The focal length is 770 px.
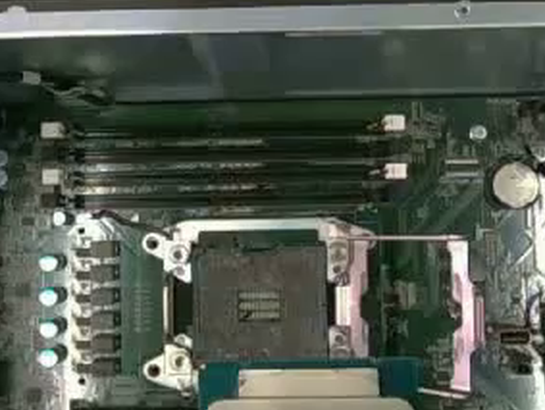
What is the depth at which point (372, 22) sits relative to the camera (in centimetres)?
19.4

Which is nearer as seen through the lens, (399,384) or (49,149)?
(399,384)

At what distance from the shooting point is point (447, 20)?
194mm

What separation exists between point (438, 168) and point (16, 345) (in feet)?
0.667

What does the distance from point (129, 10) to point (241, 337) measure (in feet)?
0.584

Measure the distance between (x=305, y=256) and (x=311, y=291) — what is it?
0.015m

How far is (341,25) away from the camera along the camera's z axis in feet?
0.638

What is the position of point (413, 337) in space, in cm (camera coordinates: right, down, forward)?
(6.2, 5.8, 33.9)

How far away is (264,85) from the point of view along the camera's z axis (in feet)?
1.049

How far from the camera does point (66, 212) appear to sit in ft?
1.109

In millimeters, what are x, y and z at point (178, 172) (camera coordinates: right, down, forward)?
(-42, -15, 341)

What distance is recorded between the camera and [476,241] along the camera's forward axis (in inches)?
13.40

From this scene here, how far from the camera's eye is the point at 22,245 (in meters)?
0.342

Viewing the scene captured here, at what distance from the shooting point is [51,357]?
1.090 feet

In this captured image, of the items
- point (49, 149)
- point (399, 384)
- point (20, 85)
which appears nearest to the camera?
point (399, 384)

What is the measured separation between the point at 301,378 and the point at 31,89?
0.686ft

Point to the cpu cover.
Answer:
[463,318]

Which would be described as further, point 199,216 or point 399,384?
point 199,216
